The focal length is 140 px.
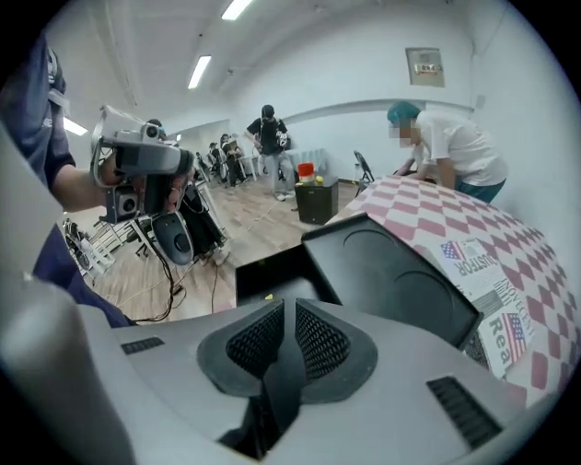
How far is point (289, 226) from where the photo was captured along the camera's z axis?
1.87 meters

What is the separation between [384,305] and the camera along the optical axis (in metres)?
0.13

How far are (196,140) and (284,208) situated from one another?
4354 millimetres

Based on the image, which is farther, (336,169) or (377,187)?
(336,169)

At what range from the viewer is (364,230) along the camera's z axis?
0.22 m

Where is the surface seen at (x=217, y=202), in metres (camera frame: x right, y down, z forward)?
(-1.852, -0.770, 3.259)

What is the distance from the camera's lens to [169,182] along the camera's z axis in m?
0.13

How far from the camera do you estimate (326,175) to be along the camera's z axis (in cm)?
291.9

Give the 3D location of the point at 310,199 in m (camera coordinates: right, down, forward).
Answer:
(0.234, -0.383, 1.567)

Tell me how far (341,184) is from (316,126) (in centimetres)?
129.3

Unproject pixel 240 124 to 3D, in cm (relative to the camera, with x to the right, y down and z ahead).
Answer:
(-159.7, -345.0, 363.9)

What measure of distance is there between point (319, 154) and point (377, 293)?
8.643 ft

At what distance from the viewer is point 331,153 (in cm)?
251.7

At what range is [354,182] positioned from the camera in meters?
2.56

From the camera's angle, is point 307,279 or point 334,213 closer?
point 307,279

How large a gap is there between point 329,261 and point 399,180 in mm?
682

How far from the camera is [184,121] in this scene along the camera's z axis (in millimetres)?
2787

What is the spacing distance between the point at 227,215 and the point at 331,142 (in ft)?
8.13

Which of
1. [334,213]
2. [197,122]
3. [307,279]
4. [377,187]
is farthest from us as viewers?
[197,122]

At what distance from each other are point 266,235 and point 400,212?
158.4 cm

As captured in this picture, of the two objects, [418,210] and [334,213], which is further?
[334,213]

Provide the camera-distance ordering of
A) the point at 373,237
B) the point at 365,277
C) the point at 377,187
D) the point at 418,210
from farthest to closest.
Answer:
the point at 377,187
the point at 418,210
the point at 373,237
the point at 365,277

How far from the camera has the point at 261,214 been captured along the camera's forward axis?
2.27m
